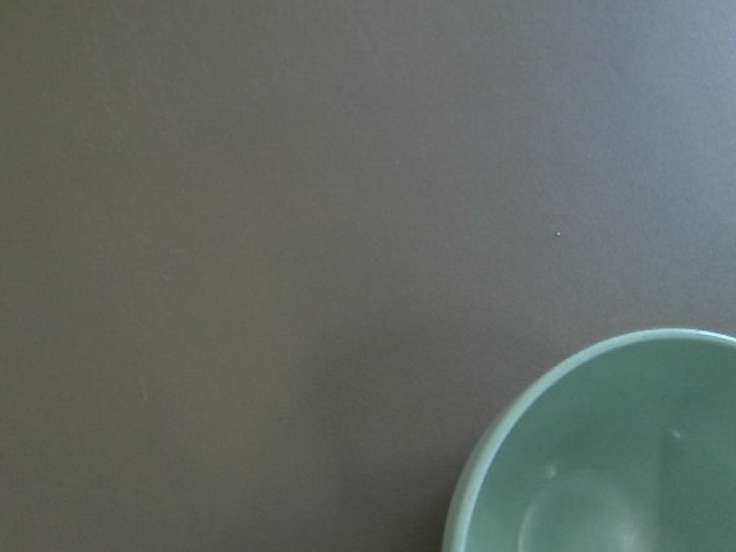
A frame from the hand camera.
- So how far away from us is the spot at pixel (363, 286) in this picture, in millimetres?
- 209 millimetres
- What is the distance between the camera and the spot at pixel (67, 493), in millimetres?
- 178 millimetres
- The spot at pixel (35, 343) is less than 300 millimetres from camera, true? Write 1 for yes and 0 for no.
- 1
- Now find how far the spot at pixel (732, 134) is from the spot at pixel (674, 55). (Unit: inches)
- 1.6 inches
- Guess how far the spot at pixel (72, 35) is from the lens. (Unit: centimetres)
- 21.4 centimetres
